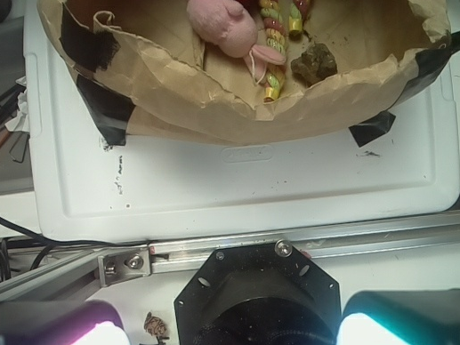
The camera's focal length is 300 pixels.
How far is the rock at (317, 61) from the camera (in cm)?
25.9
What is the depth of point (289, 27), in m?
0.265
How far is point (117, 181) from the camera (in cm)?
30.9
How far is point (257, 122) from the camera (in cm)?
16.1
